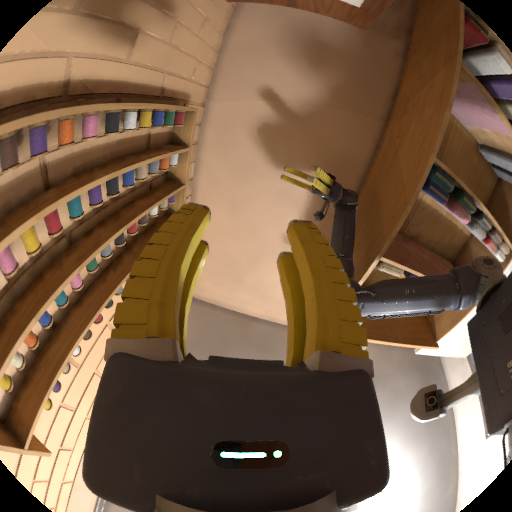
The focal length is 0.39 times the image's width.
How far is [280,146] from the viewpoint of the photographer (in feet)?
2.25

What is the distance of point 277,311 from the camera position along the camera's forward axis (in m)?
1.25

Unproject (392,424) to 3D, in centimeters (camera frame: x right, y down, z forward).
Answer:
(94.5, 116.7, 76.5)

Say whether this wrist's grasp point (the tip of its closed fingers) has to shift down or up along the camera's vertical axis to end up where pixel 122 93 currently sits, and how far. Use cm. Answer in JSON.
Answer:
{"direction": "up", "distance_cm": 33.5}

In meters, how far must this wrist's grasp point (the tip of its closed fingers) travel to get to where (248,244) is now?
0.84

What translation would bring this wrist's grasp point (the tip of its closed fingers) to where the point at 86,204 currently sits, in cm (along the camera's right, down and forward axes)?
(-34.8, -9.6, 15.0)

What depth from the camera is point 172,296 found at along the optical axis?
0.07m

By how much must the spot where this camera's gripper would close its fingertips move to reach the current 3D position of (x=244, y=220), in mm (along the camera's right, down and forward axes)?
(-46, -153, 760)

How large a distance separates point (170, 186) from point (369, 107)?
0.79m

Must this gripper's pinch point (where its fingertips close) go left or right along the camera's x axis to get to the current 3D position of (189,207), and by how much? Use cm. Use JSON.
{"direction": "left", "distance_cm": 3.7}

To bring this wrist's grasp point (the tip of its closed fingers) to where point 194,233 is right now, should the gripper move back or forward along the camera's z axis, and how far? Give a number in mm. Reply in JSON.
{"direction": "back", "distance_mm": 42}

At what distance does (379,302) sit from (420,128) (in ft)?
1.66

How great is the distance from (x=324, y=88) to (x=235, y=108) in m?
0.35

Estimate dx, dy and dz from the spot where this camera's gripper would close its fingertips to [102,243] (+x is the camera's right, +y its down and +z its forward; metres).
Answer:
(-0.298, -0.013, 0.163)

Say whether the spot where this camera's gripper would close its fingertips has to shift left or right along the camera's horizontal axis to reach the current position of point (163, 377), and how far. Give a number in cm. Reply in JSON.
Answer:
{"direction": "left", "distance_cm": 1.8}

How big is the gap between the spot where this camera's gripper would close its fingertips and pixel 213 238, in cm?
87.9

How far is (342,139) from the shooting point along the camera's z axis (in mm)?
619

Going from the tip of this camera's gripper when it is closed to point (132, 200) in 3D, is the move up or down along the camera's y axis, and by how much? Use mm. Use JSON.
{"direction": "up", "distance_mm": 142}

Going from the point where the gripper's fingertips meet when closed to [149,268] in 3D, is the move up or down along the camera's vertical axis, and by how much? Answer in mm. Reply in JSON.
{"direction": "down", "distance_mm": 17}

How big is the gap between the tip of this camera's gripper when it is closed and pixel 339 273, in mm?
74
